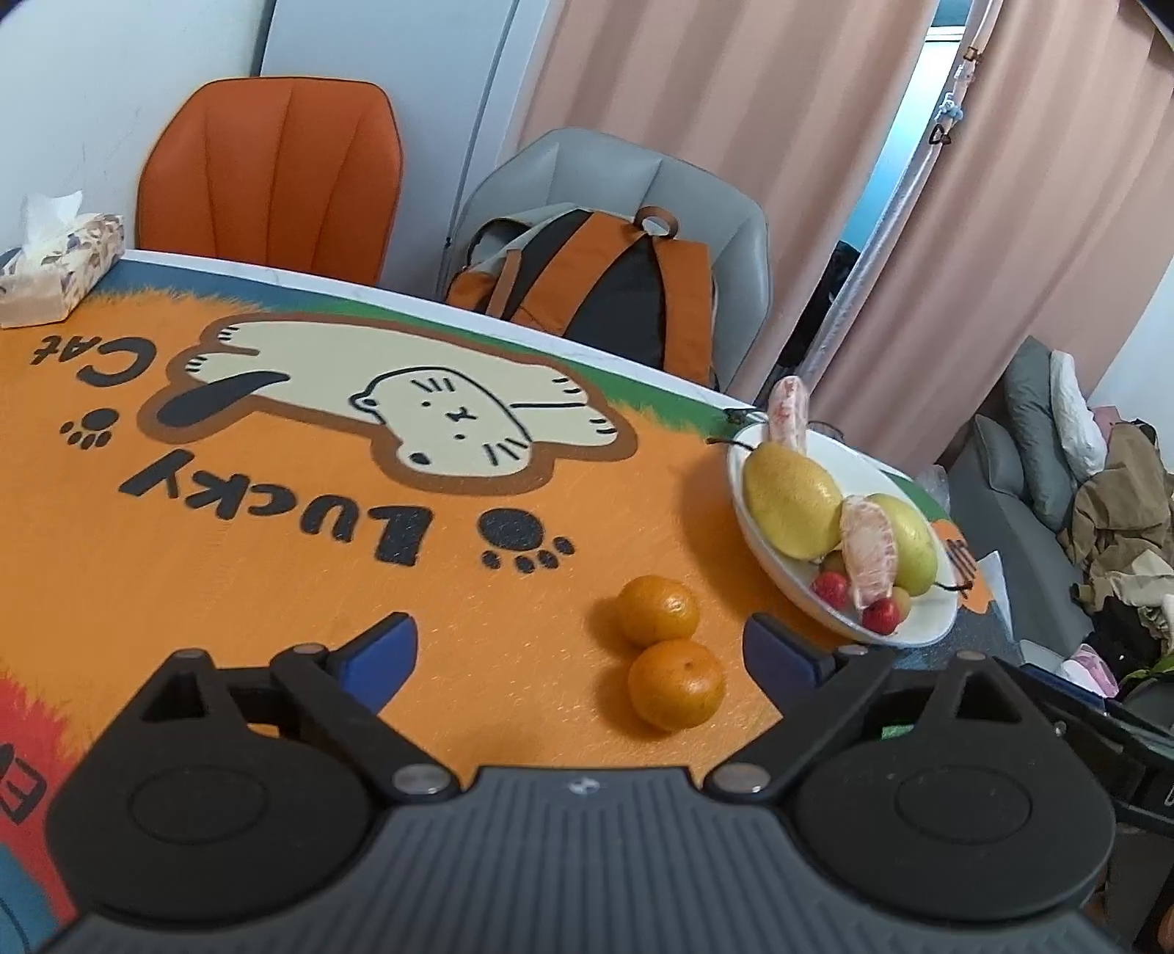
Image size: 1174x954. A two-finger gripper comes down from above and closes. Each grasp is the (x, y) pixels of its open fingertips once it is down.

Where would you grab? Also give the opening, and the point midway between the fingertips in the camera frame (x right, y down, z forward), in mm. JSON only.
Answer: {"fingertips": [[613, 654], [710, 747]], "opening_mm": 64, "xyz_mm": [37, 98, 238]}

